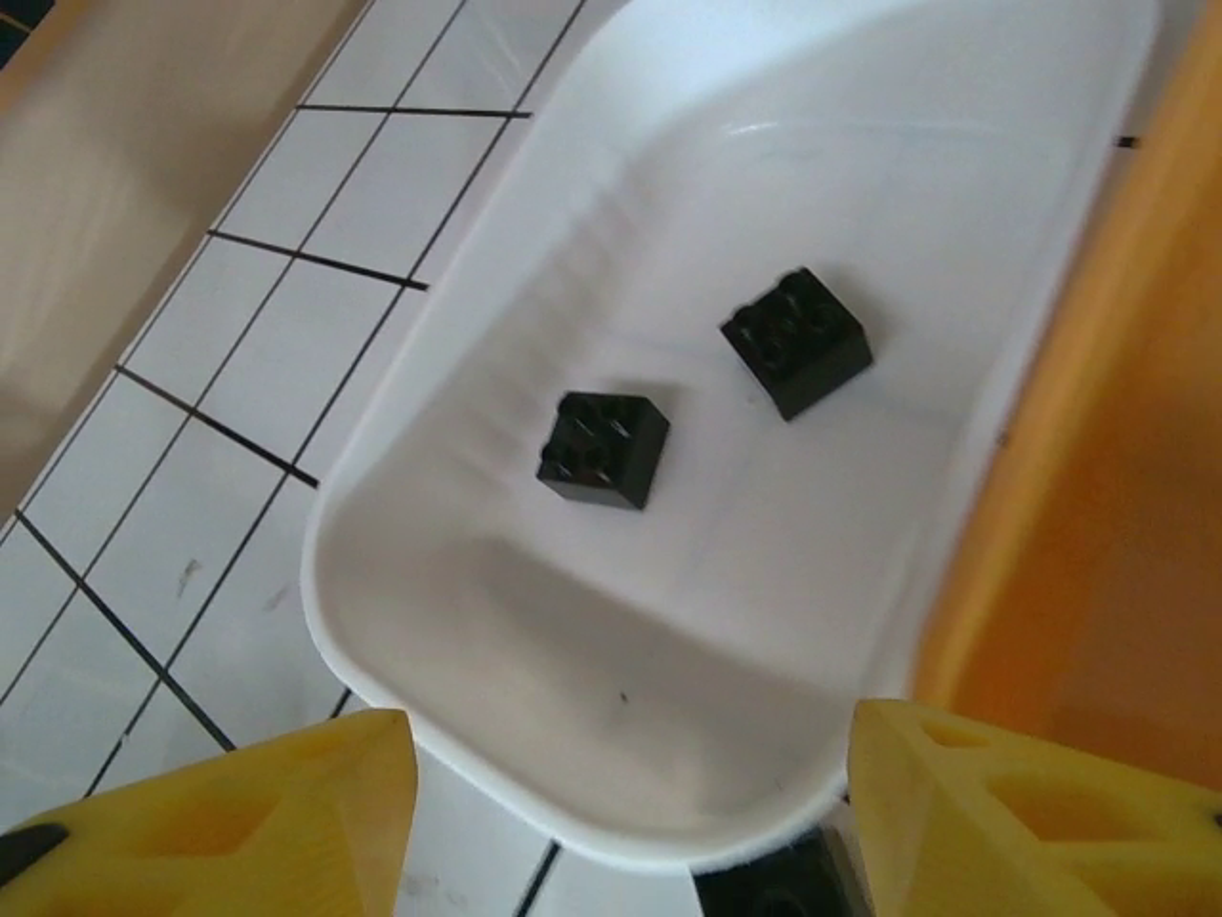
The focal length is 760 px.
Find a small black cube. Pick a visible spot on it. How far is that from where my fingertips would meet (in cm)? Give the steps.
Where the fingertips would meet: at (627, 745), depth ≈ 9.3 cm
Small black cube: at (799, 342), depth ≈ 21.4 cm
Ahead = object depth − fingertip depth = 21.4 − 9.3 = 12.1 cm
Right of the fingertips ≈ 5.2 cm
Down from the fingertips ≈ -7.0 cm
Distance = √(ahead² + right² + down²) = √(12.1² + 5.2² + (-7.0)²) = 14.9 cm
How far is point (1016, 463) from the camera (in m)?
0.132
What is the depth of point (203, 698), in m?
0.300
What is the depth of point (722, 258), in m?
0.264
